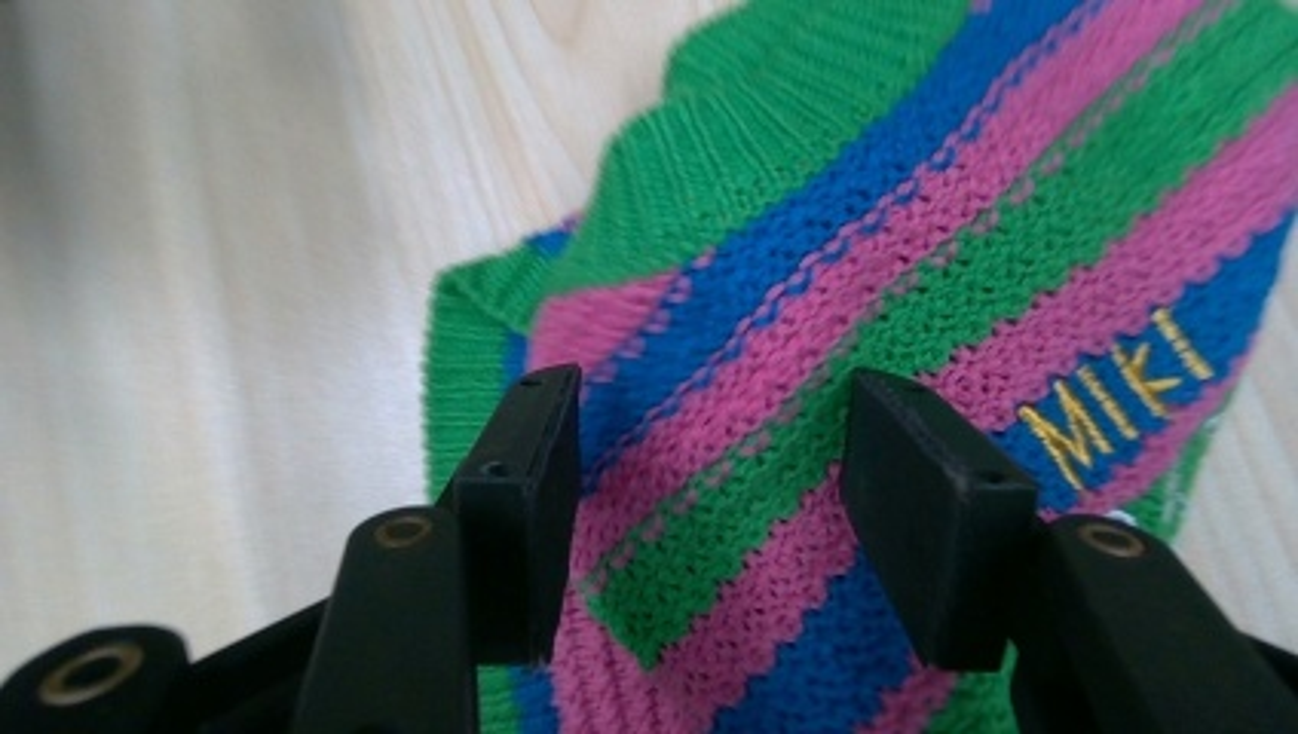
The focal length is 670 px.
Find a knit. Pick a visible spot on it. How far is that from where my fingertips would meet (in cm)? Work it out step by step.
Where the fingertips would meet: at (700, 405), depth ≈ 11.2 cm
Knit: at (944, 191), depth ≈ 10.9 cm
Ahead = object depth − fingertip depth = 10.9 − 11.2 = -0.3 cm
Right of the fingertips ≈ 4.0 cm
Down from the fingertips ≈ -3.6 cm
Total distance = √(ahead² + right² + down²) = √((-0.3)² + 4.0² + (-3.6)²) = 5.4 cm
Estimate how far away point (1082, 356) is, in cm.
10.5
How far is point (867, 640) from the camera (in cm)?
9.8
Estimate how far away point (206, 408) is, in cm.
14.2
